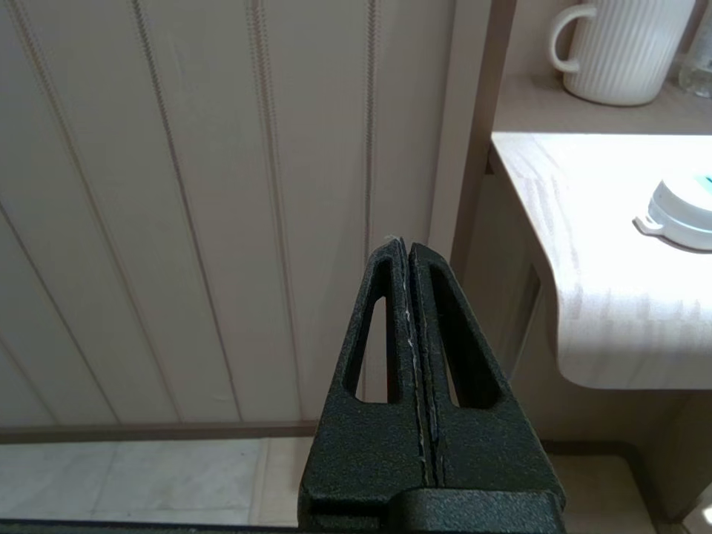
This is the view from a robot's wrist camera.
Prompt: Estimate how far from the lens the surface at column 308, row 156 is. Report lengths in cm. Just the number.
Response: 60.0

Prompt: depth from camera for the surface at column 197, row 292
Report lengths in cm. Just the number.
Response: 73.6

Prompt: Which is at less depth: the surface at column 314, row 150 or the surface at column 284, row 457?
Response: surface at column 314, row 150

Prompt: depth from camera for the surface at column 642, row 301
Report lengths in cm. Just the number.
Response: 25.7

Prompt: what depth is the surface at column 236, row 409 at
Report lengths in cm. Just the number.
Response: 91.9

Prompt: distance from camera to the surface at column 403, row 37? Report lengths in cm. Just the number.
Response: 51.8

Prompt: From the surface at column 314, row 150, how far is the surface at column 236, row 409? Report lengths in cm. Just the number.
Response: 55.0

